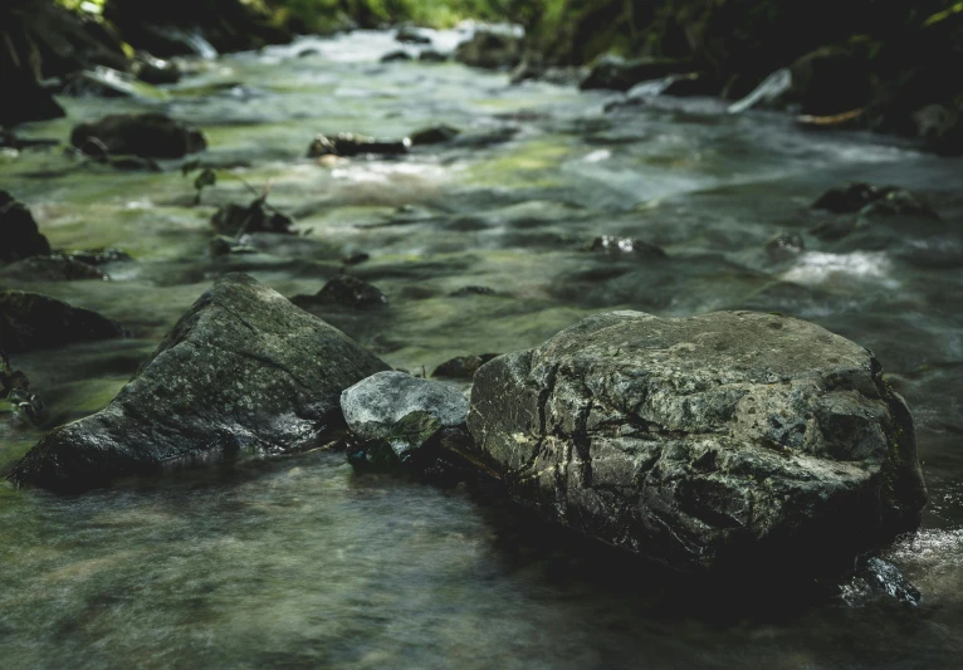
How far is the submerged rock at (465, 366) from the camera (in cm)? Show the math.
Endpoints: (430, 375), (500, 354)
True size ≈ 36.3 cm
Apparent size = √((500 − 430)² + (375 − 354)²) = 73 px
Focal length ≈ 920 px
Distance from the camera = focal length × true size / apparent size = 920 × 36.3 / 73 = 457.5 cm
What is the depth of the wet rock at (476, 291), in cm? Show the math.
Endpoints: (450, 293), (497, 292)
True size ≈ 32.8 cm
Apparent size = √((497 − 450)² + (293 − 292)²) = 47 px
Distance from the camera = focal length × true size / apparent size = 920 × 32.8 / 47 = 642.0 cm
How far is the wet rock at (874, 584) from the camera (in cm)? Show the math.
Endpoints: (838, 592), (920, 592)
True size ≈ 24.2 cm
Apparent size = 920 − 838 = 82 px
Distance from the camera = focal length × true size / apparent size = 920 × 24.2 / 82 = 271.5 cm
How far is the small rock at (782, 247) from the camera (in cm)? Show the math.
Endpoints: (764, 247), (805, 247)
True size ≈ 33.2 cm
Apparent size = 805 − 764 = 41 px
Distance from the camera = focal length × true size / apparent size = 920 × 33.2 / 41 = 745.0 cm
